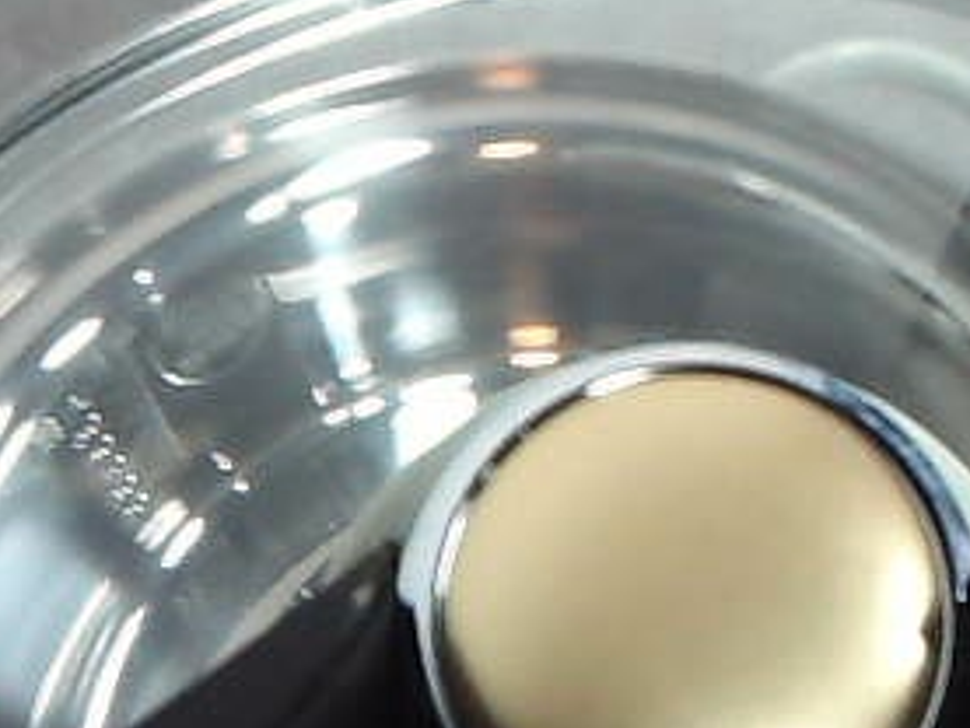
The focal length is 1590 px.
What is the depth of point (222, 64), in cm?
20.3
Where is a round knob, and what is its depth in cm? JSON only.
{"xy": [691, 617], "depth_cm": 11.3}
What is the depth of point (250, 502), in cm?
20.7
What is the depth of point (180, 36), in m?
0.20
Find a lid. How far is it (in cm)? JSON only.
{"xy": [92, 404], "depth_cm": 19.8}
